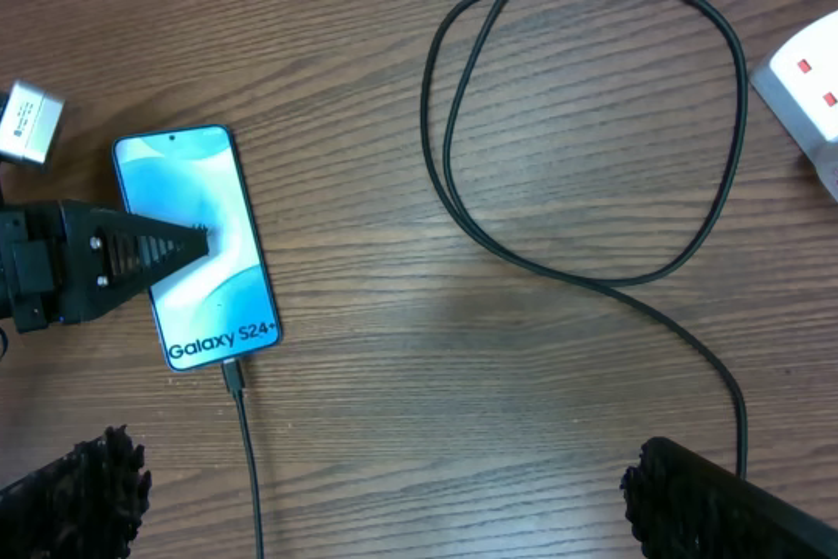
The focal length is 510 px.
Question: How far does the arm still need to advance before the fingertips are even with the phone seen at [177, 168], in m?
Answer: Roughly 0.274 metres.

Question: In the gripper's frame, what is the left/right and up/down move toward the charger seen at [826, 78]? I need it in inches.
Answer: It's 8.9 inches right and 2.3 inches up.

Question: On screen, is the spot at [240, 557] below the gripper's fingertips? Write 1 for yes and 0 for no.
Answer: 1.

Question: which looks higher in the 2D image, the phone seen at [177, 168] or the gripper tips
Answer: The phone seen at [177, 168] is higher in the 2D image.

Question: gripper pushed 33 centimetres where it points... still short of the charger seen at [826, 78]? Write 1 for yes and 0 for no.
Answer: 0

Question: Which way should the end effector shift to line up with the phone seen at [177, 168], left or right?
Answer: Left, no doubt.

